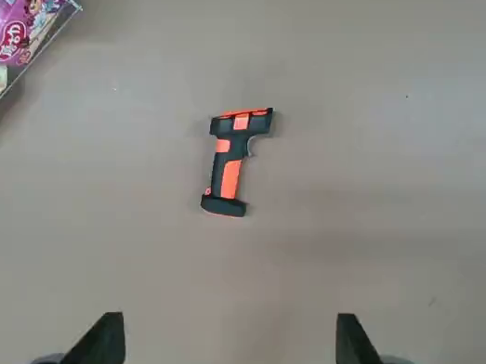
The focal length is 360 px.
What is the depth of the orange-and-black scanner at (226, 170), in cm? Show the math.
Real size ≈ 17.8 cm
Edge pixels: (215, 212), (244, 110)
Apparent size = √((244 − 215)² + (212 − 110)²) = 106 px
Depth = focal length × real size ÷ apparent size = 360 × 17.8 ÷ 106 = 60.5 cm
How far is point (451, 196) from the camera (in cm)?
66.2
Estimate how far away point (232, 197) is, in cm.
62.8
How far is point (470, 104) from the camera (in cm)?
63.7
